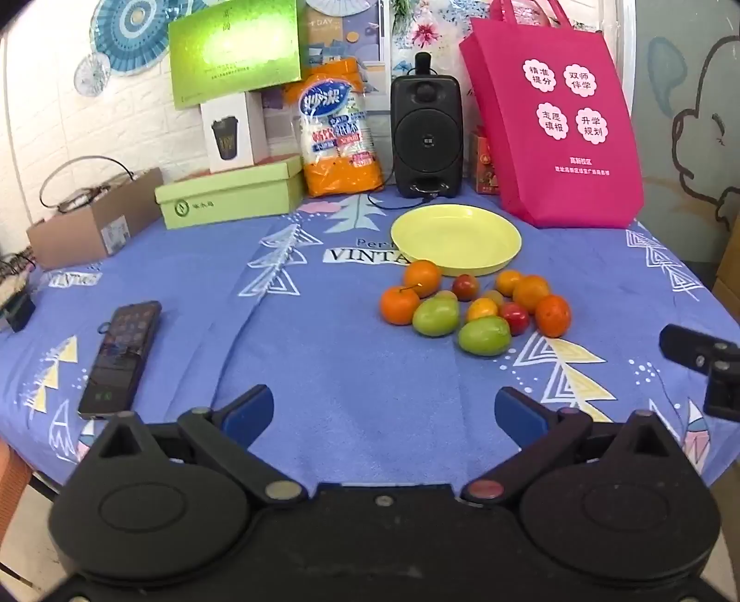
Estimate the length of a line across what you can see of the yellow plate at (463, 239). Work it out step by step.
Physical size ~ 18.4 cm
Edges: (392, 240), (521, 240)
Apparent size = 521 - 392 = 129 px
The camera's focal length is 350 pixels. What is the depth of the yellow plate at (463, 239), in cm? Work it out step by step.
Depth = focal length * physical size / apparent size = 350 * 18.4 / 129 = 49.9 cm
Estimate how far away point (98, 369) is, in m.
0.286
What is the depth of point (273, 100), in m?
0.601
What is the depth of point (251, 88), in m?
0.510
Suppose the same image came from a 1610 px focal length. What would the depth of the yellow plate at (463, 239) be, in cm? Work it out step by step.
Depth = focal length * physical size / apparent size = 1610 * 18.4 / 129 = 229.6 cm
